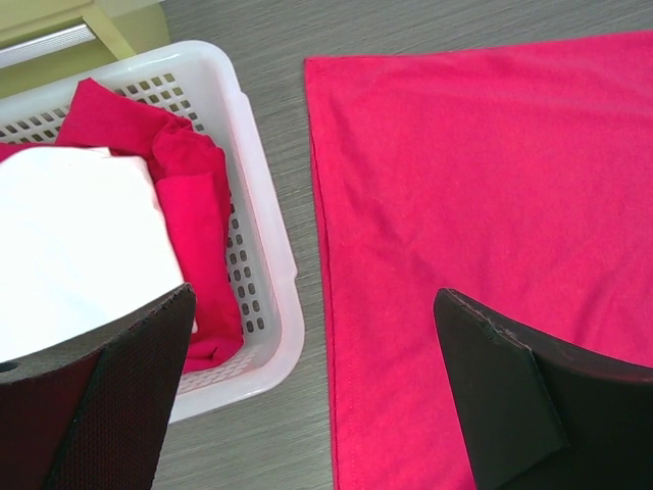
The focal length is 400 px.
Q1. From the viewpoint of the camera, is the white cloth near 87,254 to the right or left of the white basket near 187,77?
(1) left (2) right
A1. 1

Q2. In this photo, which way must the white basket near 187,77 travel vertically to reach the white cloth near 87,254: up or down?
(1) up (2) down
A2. 2

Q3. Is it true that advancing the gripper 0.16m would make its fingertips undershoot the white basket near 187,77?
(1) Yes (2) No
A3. 1

